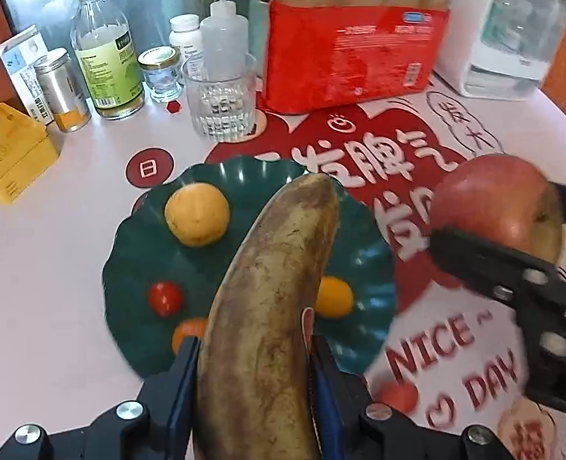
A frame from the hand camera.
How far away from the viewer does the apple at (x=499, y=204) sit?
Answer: The camera is 11.0 centimetres from the apple at (x=499, y=204).
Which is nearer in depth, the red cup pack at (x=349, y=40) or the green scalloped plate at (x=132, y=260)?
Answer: the green scalloped plate
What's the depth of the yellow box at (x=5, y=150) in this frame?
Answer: Roughly 31.3 centimetres from the viewpoint.
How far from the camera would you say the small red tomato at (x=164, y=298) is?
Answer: Somewhere near 25.1 centimetres.
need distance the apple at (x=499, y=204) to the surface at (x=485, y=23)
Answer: It's about 46.8 centimetres.
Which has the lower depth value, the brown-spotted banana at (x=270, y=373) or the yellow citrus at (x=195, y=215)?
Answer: The brown-spotted banana is nearer the lens.
